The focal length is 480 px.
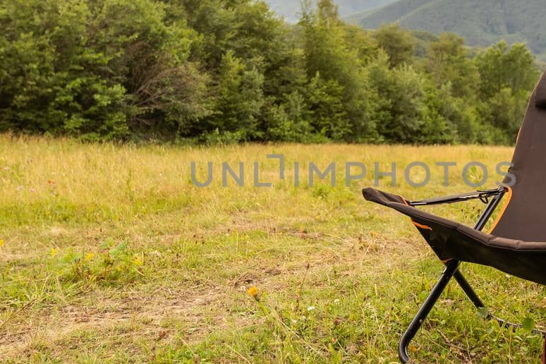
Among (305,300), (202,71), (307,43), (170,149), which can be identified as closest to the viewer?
(305,300)

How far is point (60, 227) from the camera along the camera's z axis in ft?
13.2

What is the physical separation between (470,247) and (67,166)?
16.7 ft

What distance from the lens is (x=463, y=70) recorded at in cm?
3702

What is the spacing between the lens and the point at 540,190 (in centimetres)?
243

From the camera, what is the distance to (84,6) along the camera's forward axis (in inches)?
443

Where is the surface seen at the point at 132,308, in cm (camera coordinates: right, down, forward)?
(-69, 65, 266)

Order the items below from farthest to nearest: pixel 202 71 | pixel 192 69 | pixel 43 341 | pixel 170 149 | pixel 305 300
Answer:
pixel 202 71
pixel 192 69
pixel 170 149
pixel 305 300
pixel 43 341

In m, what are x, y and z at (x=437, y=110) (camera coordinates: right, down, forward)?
(9.69, -4.21, 26.96)

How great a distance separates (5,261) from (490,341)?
9.36 feet

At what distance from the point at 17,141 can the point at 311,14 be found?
1513 cm

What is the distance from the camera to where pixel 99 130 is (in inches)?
463

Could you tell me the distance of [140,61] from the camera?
12726 millimetres

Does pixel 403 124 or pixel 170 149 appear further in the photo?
pixel 403 124

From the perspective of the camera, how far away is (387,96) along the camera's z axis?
23.8 m

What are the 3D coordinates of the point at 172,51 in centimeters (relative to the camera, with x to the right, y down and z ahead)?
(-246, -337, 1289)

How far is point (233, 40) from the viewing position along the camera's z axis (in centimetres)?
1743

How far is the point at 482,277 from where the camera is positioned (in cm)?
285

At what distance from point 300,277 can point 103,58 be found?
32.6 feet

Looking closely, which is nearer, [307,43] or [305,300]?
[305,300]

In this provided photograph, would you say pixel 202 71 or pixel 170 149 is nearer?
pixel 170 149

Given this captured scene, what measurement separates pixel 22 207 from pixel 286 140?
13633 millimetres

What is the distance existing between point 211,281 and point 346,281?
0.81 meters
